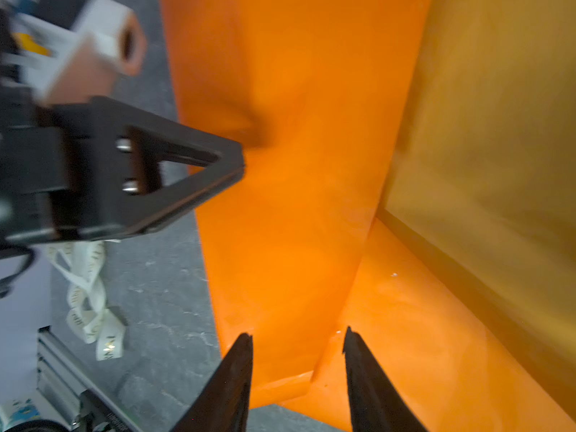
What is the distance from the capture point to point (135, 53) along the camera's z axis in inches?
6.57

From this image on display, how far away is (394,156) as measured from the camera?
0.146 metres

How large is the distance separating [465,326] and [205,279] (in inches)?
8.46

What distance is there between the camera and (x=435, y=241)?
139 mm

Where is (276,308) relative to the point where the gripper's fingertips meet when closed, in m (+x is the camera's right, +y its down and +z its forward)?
(-0.011, 0.018, 0.090)

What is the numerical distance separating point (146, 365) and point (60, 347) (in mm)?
294

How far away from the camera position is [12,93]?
0.106 metres

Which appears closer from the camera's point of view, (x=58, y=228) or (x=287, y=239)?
(x=58, y=228)

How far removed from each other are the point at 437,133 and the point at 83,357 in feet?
1.854

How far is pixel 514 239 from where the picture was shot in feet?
0.393

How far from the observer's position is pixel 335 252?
6.50 inches

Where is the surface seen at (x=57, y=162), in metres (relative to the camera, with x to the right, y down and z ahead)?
(-0.100, -0.022, 0.109)

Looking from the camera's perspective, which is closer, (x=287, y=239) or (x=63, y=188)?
(x=63, y=188)

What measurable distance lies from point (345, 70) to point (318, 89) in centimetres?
1.9

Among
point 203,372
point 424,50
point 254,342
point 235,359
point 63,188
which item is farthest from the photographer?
point 203,372

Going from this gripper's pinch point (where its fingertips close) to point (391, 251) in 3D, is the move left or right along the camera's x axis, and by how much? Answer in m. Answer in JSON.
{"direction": "right", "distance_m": 0.063}

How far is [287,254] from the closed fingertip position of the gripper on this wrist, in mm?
83

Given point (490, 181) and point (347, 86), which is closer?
point (490, 181)

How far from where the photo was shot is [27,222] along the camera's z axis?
10.6 centimetres

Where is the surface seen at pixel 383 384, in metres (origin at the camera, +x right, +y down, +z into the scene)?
(0.027, 0.044, 0.067)

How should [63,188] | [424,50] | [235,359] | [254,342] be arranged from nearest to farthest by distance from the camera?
1. [235,359]
2. [63,188]
3. [424,50]
4. [254,342]

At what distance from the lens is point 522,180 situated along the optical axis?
117mm

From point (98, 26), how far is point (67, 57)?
0.085 feet

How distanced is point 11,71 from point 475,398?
1.007 ft

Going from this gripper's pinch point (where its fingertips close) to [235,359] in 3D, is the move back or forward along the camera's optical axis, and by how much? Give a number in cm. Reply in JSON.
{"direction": "back", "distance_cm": 1.7}

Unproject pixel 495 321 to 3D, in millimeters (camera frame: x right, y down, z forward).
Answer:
(110, 52, 126)

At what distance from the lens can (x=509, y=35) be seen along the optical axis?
0.116m
